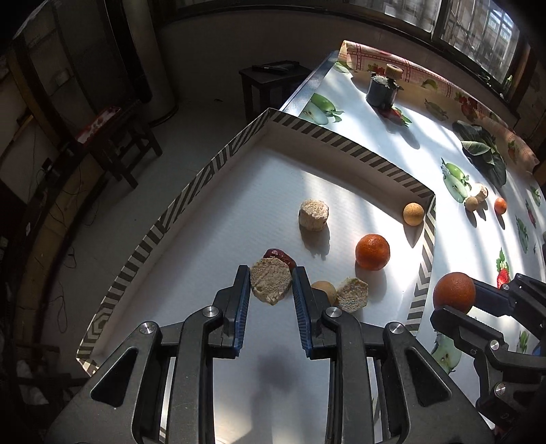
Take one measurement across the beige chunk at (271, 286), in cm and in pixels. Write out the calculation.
Real size ≈ 2.7 cm
Edges: (268, 258), (274, 305)
Apparent size = √((274 - 268)² + (305 - 258)²) = 47 px
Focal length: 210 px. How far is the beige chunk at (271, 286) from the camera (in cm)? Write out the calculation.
Depth = focal length × real size / apparent size = 210 × 2.7 / 47 = 12.1 cm
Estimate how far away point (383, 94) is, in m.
0.29
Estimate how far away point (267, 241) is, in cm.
18.8
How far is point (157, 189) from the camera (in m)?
1.16
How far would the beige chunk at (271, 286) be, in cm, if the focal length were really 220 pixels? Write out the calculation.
Depth = focal length × real size / apparent size = 220 × 2.7 / 47 = 12.6 cm
